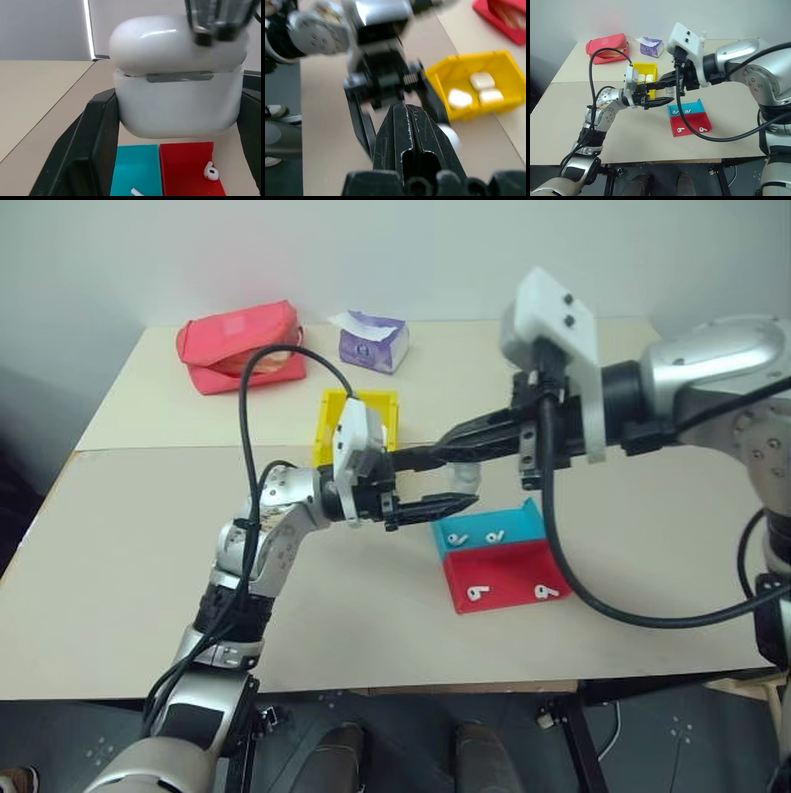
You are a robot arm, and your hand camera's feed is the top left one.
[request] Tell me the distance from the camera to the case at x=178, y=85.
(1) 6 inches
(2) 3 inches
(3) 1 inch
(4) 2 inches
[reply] 2
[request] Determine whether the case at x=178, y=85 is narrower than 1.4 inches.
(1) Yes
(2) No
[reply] 2
